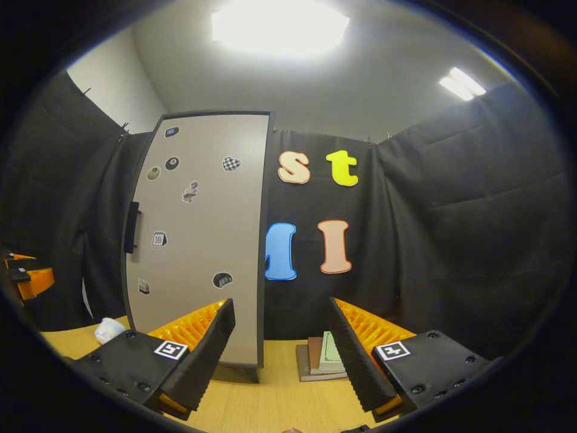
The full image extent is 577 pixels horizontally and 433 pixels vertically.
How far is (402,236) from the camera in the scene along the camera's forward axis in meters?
0.77

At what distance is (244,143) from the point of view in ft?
1.54

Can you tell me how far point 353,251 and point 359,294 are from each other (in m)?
0.27

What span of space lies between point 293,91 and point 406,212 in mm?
1872

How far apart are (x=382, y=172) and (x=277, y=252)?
788 millimetres

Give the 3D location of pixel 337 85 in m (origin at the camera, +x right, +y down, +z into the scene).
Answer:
(0.534, -1.583, 1.550)

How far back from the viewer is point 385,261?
2.745 ft

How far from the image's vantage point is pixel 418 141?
769 mm

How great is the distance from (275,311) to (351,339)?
977mm

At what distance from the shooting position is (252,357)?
34.9 centimetres

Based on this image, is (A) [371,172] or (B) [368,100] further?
(B) [368,100]

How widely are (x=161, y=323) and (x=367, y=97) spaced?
2.56 metres

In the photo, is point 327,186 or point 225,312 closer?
point 225,312

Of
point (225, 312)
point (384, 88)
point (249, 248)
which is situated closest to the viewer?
point (225, 312)

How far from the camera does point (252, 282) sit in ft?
1.30

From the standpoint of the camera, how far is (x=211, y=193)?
0.43m

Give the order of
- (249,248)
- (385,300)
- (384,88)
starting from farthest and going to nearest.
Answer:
(384,88), (385,300), (249,248)

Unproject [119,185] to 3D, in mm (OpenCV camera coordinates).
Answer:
(-998, -219, 799)

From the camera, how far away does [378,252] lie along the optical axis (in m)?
0.89

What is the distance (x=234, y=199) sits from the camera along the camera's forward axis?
0.43 metres

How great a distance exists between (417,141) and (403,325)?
1027 mm

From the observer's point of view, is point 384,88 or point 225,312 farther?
point 384,88

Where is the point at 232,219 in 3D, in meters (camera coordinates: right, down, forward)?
(-0.128, 0.008, 0.423)
